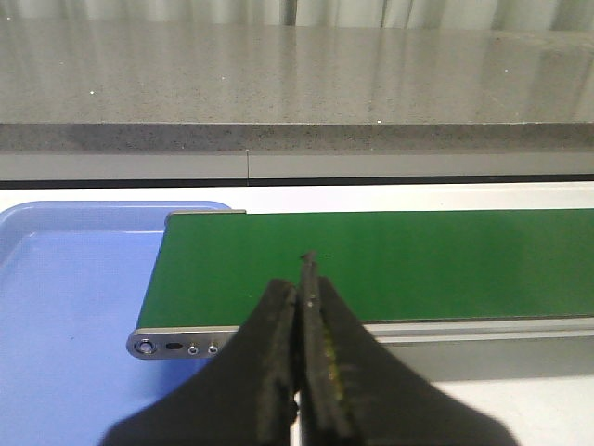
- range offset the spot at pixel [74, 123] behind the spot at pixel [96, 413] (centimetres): 23.2
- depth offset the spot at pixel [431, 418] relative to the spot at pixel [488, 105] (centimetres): -60.5
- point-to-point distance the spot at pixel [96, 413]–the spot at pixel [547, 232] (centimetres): 42.0
